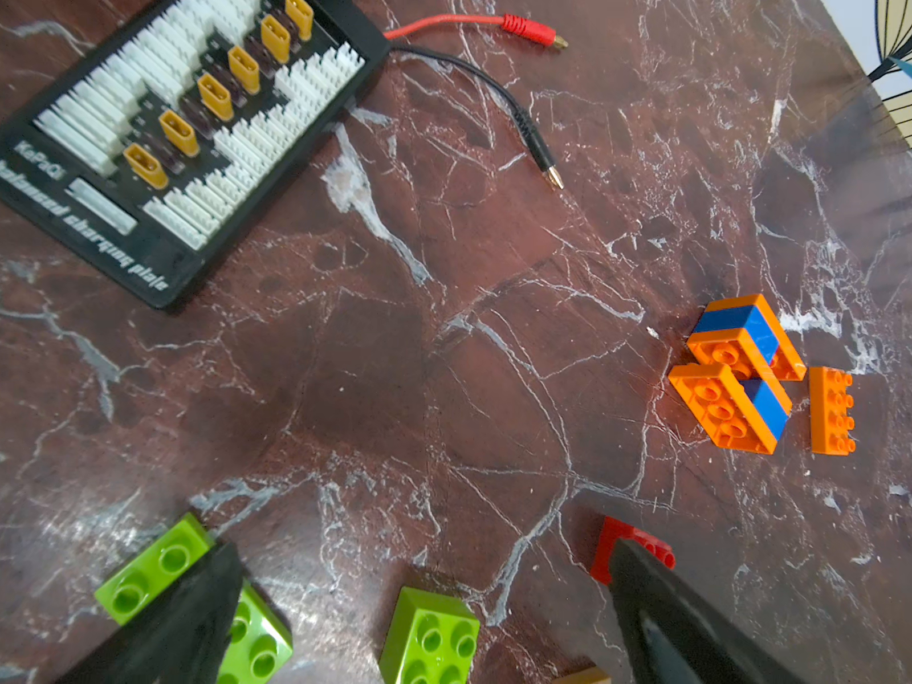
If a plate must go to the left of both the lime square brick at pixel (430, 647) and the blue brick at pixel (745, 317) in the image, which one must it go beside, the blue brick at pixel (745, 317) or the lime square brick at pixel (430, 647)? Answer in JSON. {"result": "the lime square brick"}
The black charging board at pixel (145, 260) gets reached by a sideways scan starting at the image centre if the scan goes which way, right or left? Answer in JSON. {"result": "left"}
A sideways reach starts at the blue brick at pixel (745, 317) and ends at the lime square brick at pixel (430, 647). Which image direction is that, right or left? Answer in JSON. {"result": "left"}
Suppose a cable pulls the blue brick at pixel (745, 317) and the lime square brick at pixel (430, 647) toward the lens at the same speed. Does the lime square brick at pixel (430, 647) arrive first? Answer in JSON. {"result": "yes"}
